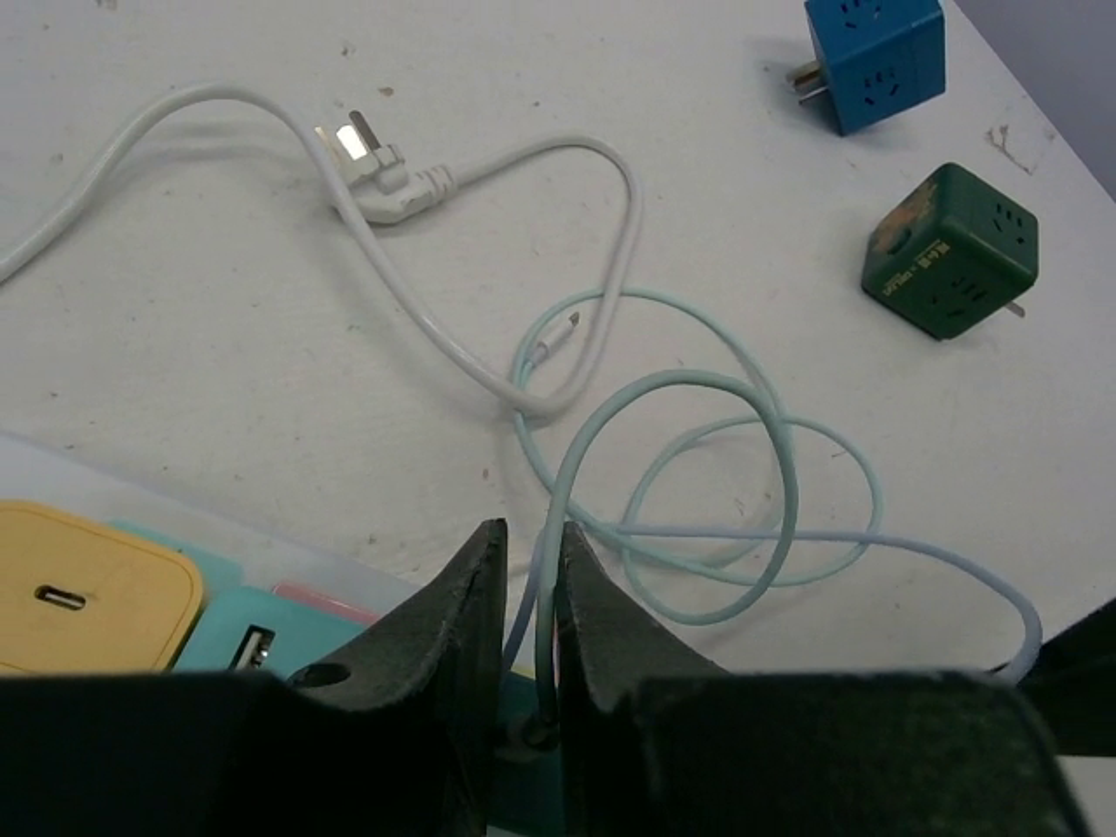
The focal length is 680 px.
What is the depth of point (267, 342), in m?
0.226
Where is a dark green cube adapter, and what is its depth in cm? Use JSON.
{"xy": [951, 260], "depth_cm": 31.7}
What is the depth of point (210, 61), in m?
0.269
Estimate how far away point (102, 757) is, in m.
0.031
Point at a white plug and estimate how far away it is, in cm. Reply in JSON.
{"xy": [389, 196], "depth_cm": 25.0}
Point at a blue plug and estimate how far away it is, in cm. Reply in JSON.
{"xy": [877, 47], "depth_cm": 36.1}
